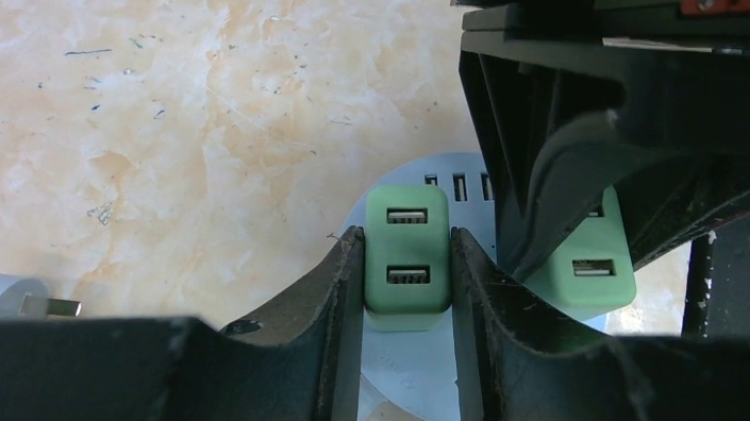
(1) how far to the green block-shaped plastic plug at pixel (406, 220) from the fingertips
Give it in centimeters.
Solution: 1.3 cm
